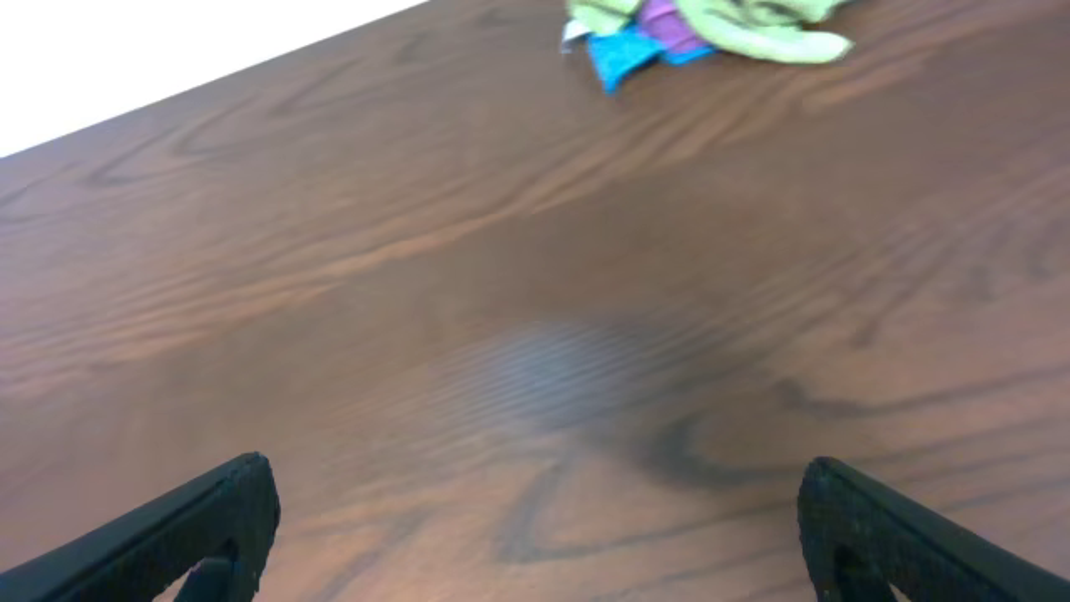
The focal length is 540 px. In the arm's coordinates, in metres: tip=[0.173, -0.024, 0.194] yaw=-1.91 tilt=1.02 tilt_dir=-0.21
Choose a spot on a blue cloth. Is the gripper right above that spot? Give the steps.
Blue cloth: at (626, 51)
Where the gripper would land: (618, 597)
Offset right in the picture ≈ 0.040 m
Offset up in the picture ≈ 0.398 m
Picture right, in the arm's axes = (cos(yaw), sin(yaw)) = (cos(-1.91), sin(-1.91)) = (-0.333, -0.943)
Picture up, in the arm's axes = (-sin(yaw), cos(yaw)) = (0.943, -0.333)
Move = offset right × picture right + offset up × picture up = 0.040 × (-0.333, -0.943) + 0.398 × (0.943, -0.333) = (0.362, -0.170) m
Target = tip + move = (0.173, -0.024) + (0.362, -0.170) = (0.535, -0.194) m
Length of the move = √(0.362² + (-0.170)²) = 0.400 m
Lined up (within 0.02 m)? 0.400 ≥ 0.02, so no
